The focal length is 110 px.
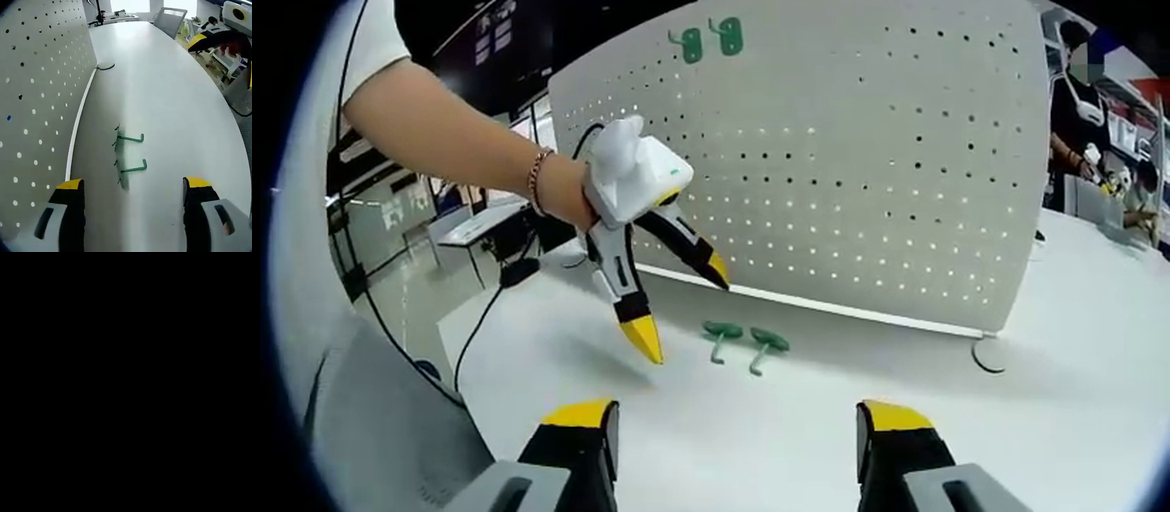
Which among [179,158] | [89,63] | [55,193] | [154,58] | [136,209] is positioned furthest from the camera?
[154,58]

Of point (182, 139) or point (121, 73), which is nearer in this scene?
point (182, 139)

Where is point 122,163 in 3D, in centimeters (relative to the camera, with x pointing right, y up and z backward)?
(-0.5, -5.6, -15.7)

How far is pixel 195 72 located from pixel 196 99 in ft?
0.413

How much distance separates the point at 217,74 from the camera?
1.319 m

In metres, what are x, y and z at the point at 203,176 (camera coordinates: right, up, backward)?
(0.119, -0.079, -0.128)

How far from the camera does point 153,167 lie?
0.149m

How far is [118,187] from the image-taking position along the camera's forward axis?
0.140m

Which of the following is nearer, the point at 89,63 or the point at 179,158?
the point at 179,158

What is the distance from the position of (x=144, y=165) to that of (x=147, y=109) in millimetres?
102

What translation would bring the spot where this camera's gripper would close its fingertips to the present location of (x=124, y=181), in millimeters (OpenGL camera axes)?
(-8, -25, -21)

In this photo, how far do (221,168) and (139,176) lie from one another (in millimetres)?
145

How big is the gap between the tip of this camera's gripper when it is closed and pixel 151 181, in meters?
0.043

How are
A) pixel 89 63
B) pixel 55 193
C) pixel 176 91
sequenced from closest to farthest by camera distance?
1. pixel 55 193
2. pixel 176 91
3. pixel 89 63

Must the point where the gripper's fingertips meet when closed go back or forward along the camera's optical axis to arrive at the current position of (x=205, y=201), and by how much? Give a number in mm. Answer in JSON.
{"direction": "back", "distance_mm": 73}

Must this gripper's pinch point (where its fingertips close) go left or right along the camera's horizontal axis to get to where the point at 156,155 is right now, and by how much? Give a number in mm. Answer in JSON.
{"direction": "right", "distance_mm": 41}

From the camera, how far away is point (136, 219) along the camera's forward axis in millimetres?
113

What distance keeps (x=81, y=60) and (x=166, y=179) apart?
0.282 metres

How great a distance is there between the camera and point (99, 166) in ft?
0.521

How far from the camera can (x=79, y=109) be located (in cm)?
21.4

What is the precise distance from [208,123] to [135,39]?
0.533 meters

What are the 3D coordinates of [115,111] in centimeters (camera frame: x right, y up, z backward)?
(-1.9, 2.8, -20.9)

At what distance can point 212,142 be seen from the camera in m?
0.152

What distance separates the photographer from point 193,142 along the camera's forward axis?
15.9 cm

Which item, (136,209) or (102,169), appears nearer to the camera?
(136,209)

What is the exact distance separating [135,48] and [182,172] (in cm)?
45.8

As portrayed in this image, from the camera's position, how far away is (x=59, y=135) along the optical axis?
145mm
